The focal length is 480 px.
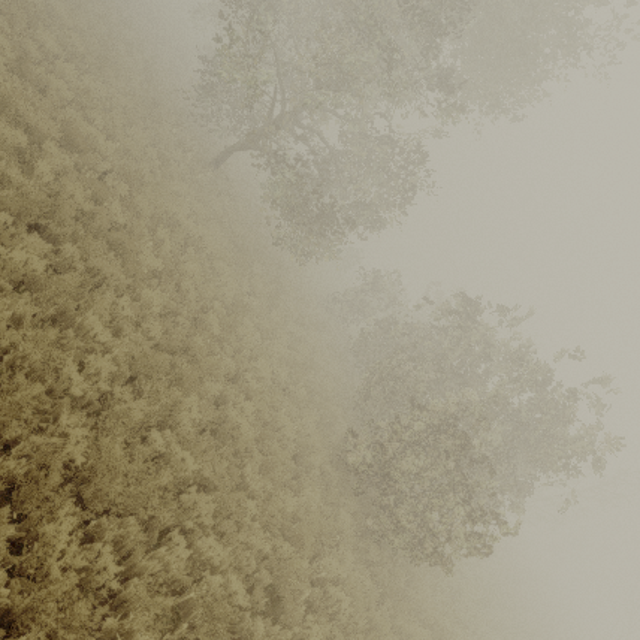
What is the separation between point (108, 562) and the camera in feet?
15.4

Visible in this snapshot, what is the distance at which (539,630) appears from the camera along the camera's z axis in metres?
22.9

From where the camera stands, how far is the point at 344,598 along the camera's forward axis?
8.06 metres

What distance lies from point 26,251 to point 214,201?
11.5 m

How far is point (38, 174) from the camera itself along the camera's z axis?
25.9ft

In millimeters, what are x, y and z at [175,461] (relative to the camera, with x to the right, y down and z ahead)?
(-2086, 2048, 6782)

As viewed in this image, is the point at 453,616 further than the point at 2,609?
Yes

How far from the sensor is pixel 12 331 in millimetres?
5374

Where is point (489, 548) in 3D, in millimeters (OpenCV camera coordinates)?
(3656, 4945, 10303)

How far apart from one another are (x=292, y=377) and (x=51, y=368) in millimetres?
8442

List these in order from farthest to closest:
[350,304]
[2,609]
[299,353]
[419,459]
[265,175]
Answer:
[265,175], [350,304], [299,353], [419,459], [2,609]

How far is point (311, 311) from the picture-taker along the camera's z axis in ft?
71.0

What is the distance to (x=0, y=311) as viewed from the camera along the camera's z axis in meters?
5.61

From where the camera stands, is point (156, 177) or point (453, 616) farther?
point (156, 177)

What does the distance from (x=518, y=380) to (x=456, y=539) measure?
6306 mm

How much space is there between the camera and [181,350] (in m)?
9.21

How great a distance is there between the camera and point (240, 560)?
682 centimetres

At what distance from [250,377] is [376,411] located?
7306mm

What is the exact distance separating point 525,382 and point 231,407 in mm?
9917

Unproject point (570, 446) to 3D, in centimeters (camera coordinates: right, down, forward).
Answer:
(699, 356, 1348)

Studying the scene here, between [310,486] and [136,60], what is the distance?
18.7 metres

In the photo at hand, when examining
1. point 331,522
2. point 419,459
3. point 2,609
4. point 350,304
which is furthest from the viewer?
point 350,304

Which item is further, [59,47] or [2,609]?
[59,47]
